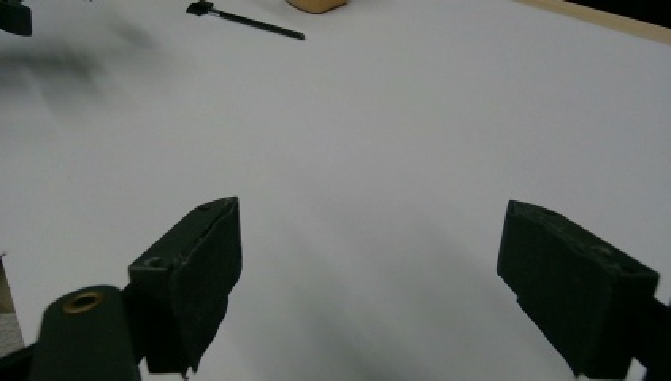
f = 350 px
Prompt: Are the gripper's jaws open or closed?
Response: The jaws are open, with a wide gap between them.

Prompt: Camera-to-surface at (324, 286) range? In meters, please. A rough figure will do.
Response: 0.17

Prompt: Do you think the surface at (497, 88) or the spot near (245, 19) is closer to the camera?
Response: surface at (497, 88)

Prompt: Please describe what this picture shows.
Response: A robot gripper's two dark jaws reach over a mostly bare white surface, with a thin black object and part of a tan object near the top edge.

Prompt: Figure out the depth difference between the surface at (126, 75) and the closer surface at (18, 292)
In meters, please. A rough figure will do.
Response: 0.14

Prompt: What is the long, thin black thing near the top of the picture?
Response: It is a slender black stick-like object with a wider piece at its left end, possibly a utensil or tool.

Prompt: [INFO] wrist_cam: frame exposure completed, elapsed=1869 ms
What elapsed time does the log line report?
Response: The log line reports an elapsed time of 1869 ms.

